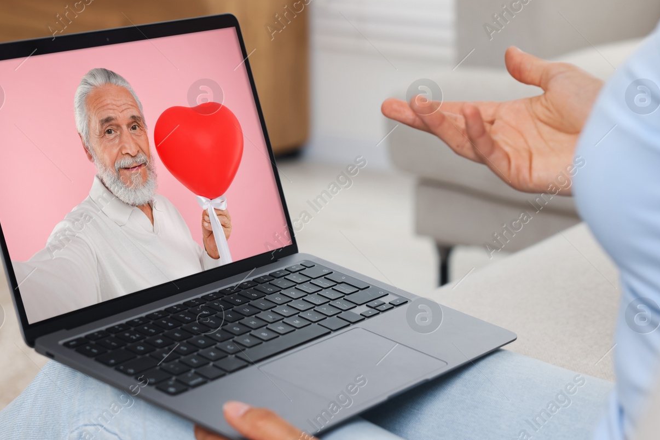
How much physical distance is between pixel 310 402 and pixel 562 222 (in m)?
1.03

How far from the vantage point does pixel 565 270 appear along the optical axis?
3.20ft

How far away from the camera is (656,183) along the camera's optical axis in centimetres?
39

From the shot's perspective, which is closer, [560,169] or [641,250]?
[641,250]

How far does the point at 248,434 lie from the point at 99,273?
0.23m

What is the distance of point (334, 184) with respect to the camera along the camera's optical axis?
97.7 inches

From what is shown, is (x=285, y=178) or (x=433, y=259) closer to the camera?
(x=433, y=259)

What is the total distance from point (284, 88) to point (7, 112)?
1.95m

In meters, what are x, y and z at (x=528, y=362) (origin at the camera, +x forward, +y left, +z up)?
(0.67, -0.16, -0.11)

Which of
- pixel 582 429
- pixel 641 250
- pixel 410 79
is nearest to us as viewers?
pixel 641 250

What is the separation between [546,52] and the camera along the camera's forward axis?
1.61 metres

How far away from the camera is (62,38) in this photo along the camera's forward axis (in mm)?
687

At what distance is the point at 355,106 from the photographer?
2612 millimetres

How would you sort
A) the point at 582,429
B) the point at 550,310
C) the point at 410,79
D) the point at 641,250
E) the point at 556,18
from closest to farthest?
the point at 641,250 → the point at 582,429 → the point at 550,310 → the point at 556,18 → the point at 410,79

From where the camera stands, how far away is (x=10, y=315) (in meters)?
1.62

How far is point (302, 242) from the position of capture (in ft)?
6.78

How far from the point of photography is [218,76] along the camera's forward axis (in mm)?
769

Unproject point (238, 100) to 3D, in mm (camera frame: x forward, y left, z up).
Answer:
(787, 88, 115)

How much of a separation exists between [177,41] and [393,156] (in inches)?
34.8

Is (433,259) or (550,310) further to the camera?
(433,259)

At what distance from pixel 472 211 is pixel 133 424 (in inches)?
43.8

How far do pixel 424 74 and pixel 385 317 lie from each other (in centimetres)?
166

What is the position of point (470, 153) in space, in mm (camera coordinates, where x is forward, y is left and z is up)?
(754, -129, 61)
